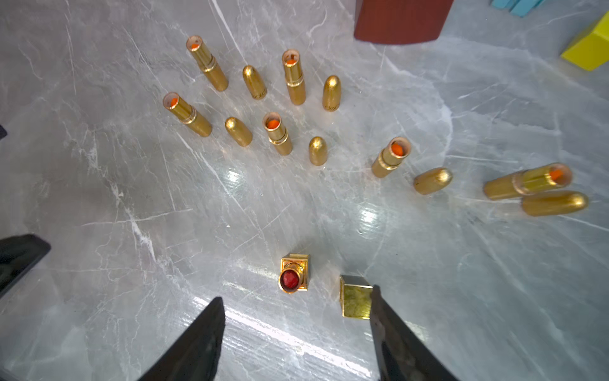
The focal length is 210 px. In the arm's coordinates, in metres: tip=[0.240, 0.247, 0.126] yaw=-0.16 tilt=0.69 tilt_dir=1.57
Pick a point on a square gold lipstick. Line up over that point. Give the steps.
Square gold lipstick: pixel (294, 276)
Where the gripper would land: (314, 269)
Offset right in the image ≈ -0.012 m
Offset up in the image ≈ 0.001 m
Image right, in the arm's axes = (cos(yaw), sin(yaw)) = (cos(-0.16), sin(-0.16)) = (0.987, -0.159)
Image up, in the arm's axes = (-sin(yaw), cos(yaw)) = (0.159, 0.987)
Move = offset right × image right + offset up × image up = -0.012 × (0.987, -0.159) + 0.001 × (0.159, 0.987) = (-0.012, 0.003) m
Target = tip + move = (0.240, 0.247) + (-0.012, 0.003) = (0.228, 0.250) m
Length of the move = √((-0.012)² + 0.003²) = 0.012 m
Already lined up (within 0.02 m)? 0.012 < 0.02, so yes
